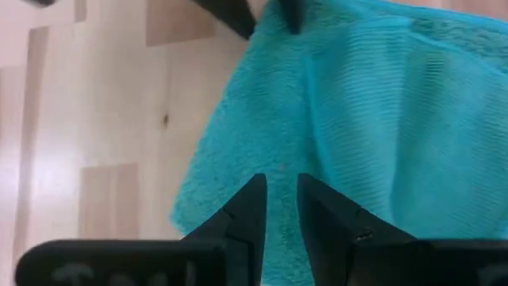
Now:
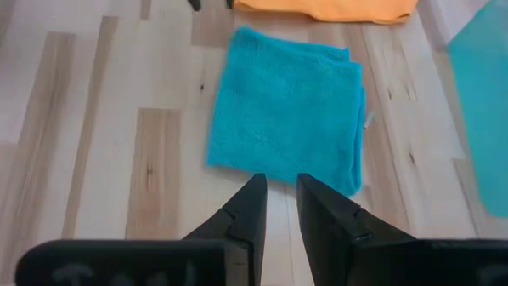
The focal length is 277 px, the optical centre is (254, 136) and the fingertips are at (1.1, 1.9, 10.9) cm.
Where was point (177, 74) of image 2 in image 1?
[130, 103]
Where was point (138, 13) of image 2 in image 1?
[72, 15]
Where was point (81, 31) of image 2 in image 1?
[6, 64]
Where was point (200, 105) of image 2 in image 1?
[165, 150]
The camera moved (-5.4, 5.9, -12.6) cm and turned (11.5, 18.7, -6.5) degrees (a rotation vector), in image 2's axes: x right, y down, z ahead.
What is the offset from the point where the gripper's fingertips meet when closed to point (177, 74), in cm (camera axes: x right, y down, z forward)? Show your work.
In image 1: (130, 103)
Lens distortion: small
Without the rotation = (130, 103) rotated by (-11.5, -18.7, 6.5) degrees = (2, 135)
Parallax in x = 2 - 177 = -175 px
Pixels from centre = 2 - 254 = -252 px
Depth = (focal length × move right - pixels from centre × move ahead) / parallax = (277 × (-5.4) - (-252) × (-12.6)) / (-175) = (-1495.8 - 3175.2) / (-175) = -4671 / (-175) = 26.7 cm
Right of the camera = (x - centre x) × depth / focal length = (177 - 254) × 26.7 / 277 = -7.4 cm
Down from the camera = (y - centre y) × depth / focal length = (74 - 136) × 26.7 / 277 = -6.0 cm
Offset = (right, down, depth) - fingertips = (-7.4, -6.0, 26.7) - (1.1, 1.9, 10.9) = (-8.5, -7.9, 15.8) cm
Would closing now pinch that exact spot? no
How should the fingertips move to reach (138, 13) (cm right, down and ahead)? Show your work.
In image 1: (72, 15)
Lens distortion: small
Without the rotation = (72, 15) rotated by (-11.5, -18.7, 6.5) degrees = (-55, 20)
Parallax in x = -55 - 138 = -193 px
Pixels from centre = -55 - 254 = -309 px
Depth = (focal length × move right - pixels from centre × move ahead) / parallax = (277 × (-5.4) - (-309) × (-12.6)) / (-193) = (-1495.8 - 3893.4) / (-193) = -5389.2 / (-193) = 27.9 cm
Right of the camera ≈ -11.9 cm
Down from the camera ≈ -12.5 cm
Offset = (right, down, depth) - fingertips = (-11.9, -12.5, 27.9) - (1.1, 1.9, 10.9) = (-13.0, -14.4, 17.0) cm
Would closing now pinch that exact spot? no
